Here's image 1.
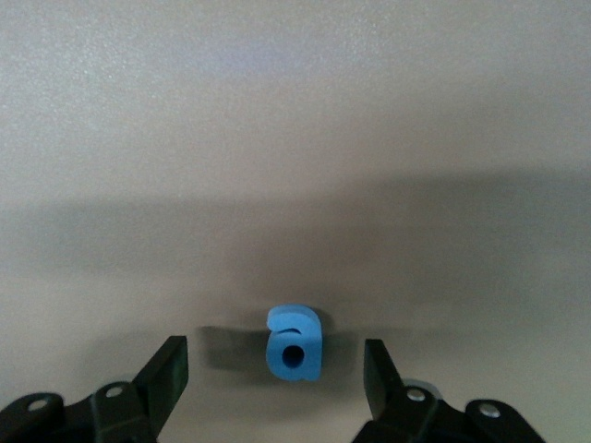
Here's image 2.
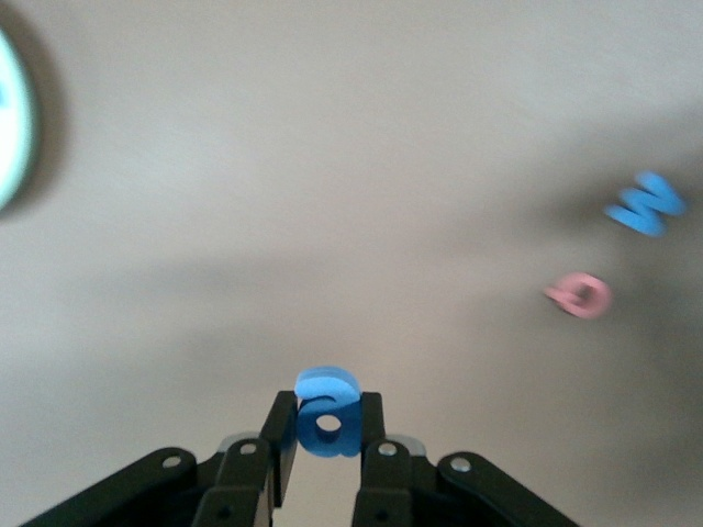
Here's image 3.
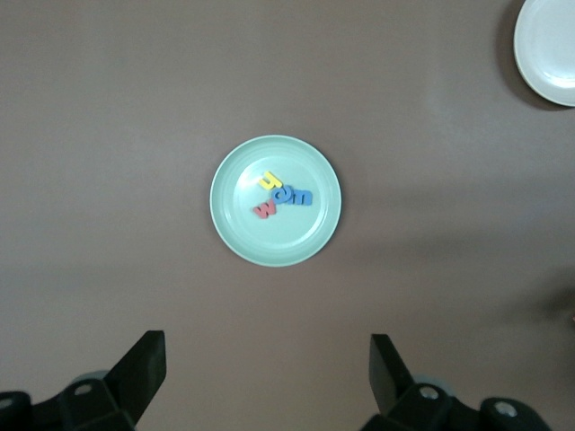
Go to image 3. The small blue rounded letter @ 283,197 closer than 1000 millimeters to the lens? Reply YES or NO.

YES.

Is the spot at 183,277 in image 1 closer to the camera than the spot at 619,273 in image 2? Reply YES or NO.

YES.

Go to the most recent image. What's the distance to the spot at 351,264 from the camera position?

Roughly 565 millimeters.

